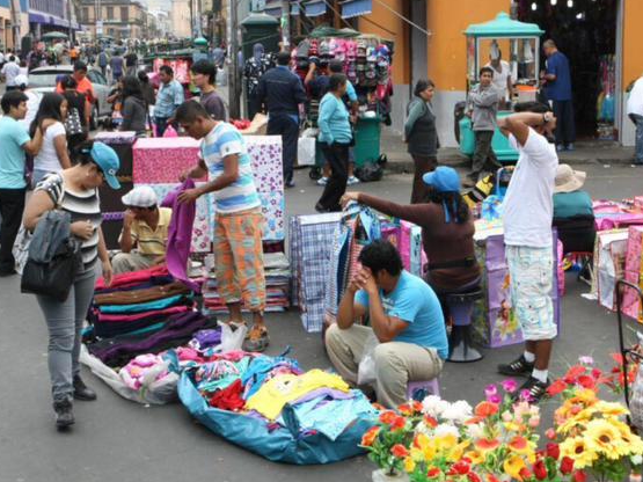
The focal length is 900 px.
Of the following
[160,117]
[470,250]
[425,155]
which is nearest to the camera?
[470,250]

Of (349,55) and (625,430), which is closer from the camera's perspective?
(625,430)

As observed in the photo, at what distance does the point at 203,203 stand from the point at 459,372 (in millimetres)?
3304

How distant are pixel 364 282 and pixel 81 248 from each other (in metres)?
1.74

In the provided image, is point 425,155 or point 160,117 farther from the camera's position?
point 160,117

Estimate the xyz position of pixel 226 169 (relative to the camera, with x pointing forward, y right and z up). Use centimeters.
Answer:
(677, -71, 53)

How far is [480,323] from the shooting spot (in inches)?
274

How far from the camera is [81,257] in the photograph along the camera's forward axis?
18.1 feet

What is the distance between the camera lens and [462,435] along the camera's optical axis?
4533 mm

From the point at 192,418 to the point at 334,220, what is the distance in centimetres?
233

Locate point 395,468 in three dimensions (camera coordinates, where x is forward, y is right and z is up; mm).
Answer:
(4627, 382, -1172)

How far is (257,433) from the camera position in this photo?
17.1 feet

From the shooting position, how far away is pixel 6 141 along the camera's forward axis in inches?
347

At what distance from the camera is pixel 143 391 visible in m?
6.00

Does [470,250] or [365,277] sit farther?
[470,250]

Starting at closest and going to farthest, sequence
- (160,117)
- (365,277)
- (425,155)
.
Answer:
(365,277) < (425,155) < (160,117)

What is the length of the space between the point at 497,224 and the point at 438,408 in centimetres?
298

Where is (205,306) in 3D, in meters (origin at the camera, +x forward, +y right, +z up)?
(7.79, -0.99, -0.56)

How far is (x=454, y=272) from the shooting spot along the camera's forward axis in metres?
6.42

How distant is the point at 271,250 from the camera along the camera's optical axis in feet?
27.7

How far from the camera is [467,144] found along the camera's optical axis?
14858 millimetres

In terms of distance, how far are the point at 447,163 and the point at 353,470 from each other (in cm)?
1133

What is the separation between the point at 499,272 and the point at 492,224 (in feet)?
1.89
